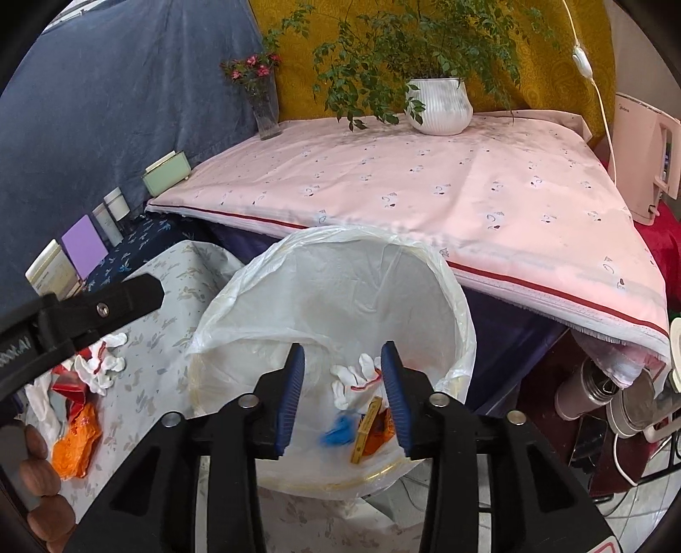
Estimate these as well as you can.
Prompt: How far is point (148, 392) from me, looking through this camera in cm?
Response: 20.7

Prompt: Depth estimate for point (147, 114), please. I need it in cm.
Response: 66.0

Prompt: how far is point (521, 206) from point (384, 221) in real life
I need it in cm.
Response: 16.4

Prompt: What is the distance between point (207, 400) and point (148, 392), measured point to point in cm?
Response: 9.2

Prompt: At what distance from the camera does point (366, 228) appear in cm?
Response: 25.9

Prompt: please estimate depth for point (384, 221)
I need it in cm.
Response: 26.0

Prompt: Q: distance between point (135, 406) and point (366, 228) in cm?
Response: 31.5

